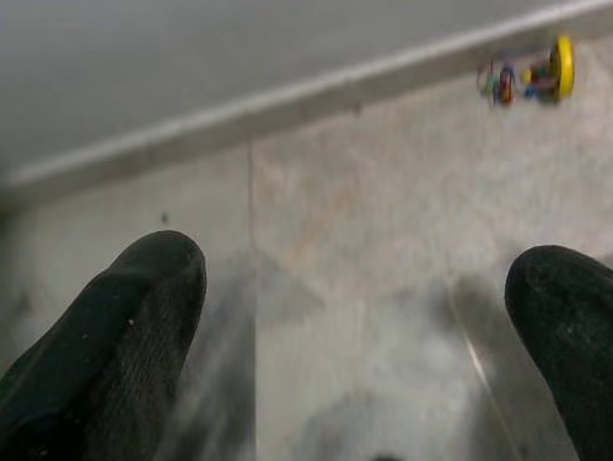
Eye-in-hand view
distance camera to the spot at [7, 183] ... 82 cm
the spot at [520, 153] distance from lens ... 71 cm
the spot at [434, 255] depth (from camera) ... 68 cm
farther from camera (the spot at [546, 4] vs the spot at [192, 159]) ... The spot at [192, 159]
